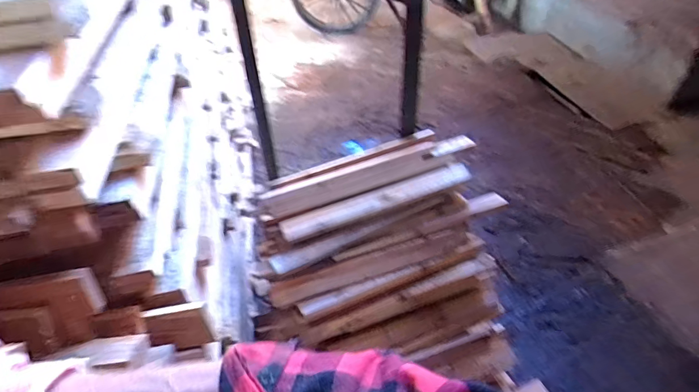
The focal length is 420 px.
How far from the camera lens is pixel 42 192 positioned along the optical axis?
0.385 metres

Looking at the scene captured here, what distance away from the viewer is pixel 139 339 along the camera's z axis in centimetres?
47.8

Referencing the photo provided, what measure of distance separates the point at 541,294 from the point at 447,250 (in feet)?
2.582

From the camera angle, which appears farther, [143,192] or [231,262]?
[231,262]

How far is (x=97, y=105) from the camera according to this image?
1.458 feet

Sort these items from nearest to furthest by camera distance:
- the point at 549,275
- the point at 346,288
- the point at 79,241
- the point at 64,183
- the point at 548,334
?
the point at 64,183 → the point at 79,241 → the point at 346,288 → the point at 548,334 → the point at 549,275

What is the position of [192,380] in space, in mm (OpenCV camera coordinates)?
(-105, 125, 279)

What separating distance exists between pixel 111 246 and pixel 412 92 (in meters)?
0.816

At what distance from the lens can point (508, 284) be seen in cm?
158.7

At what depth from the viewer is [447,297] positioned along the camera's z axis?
3.602ft

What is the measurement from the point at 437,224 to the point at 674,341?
46.32 inches

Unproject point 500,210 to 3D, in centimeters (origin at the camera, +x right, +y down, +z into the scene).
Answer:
(66.1, 6.3, 181.6)

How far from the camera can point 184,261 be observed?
604 mm

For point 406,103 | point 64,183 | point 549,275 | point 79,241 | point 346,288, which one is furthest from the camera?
point 549,275

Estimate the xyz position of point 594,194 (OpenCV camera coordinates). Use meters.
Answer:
(1.177, -0.010, 1.995)

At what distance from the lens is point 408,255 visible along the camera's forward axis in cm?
105.2

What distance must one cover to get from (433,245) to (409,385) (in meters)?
0.831

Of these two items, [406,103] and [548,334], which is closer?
[406,103]

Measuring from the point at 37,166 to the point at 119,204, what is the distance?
0.312ft

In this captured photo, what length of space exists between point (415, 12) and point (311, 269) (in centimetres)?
67.4

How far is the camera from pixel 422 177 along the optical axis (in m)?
1.085

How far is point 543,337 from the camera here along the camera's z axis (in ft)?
4.956
